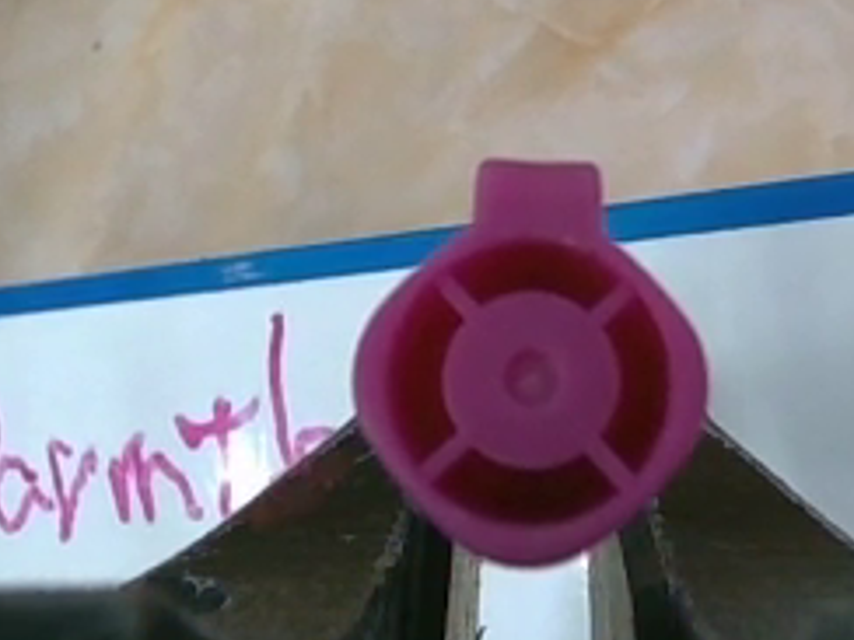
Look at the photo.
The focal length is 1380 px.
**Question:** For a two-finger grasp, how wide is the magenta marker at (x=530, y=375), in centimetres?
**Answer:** 1.8 centimetres

